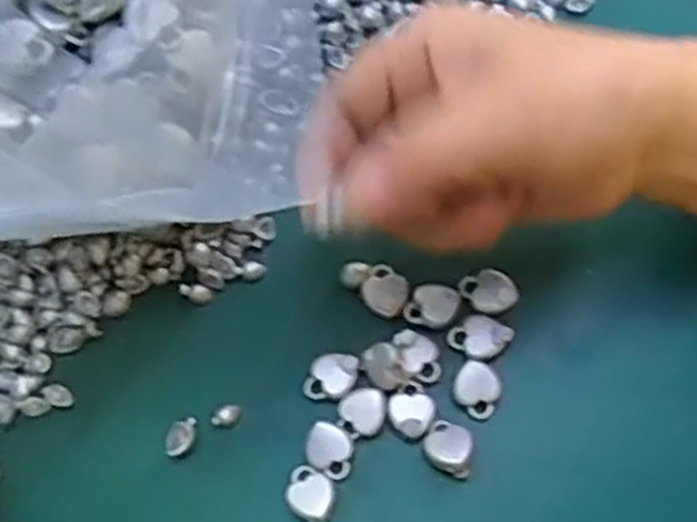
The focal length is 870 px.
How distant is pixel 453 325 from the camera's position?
31.5 cm

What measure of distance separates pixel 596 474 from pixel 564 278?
0.07 meters

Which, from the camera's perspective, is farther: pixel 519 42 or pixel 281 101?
pixel 281 101

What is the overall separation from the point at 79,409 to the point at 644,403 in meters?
0.20

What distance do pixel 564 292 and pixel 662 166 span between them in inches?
2.61

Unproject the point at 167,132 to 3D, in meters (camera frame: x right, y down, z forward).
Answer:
(-0.056, -0.039, 0.274)

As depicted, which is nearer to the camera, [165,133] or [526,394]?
[165,133]

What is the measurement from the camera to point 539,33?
26.6 centimetres

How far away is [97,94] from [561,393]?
18.6 centimetres

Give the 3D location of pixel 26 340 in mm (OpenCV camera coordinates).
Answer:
(-119, 30, 320)

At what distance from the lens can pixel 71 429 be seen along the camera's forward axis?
311mm

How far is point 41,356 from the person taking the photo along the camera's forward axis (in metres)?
0.32

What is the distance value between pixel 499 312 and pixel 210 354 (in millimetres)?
107

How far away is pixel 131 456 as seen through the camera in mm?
303

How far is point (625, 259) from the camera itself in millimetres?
323

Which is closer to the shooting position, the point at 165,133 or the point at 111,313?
the point at 165,133

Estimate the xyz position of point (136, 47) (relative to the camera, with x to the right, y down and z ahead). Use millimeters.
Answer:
(-64, -64, 268)

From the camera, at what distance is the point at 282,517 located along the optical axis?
29.3cm

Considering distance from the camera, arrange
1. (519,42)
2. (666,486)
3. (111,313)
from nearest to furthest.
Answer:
(519,42)
(666,486)
(111,313)

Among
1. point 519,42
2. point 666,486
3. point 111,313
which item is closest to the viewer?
point 519,42

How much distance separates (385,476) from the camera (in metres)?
0.30

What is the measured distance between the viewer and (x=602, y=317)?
32.0 centimetres

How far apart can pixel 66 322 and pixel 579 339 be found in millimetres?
189
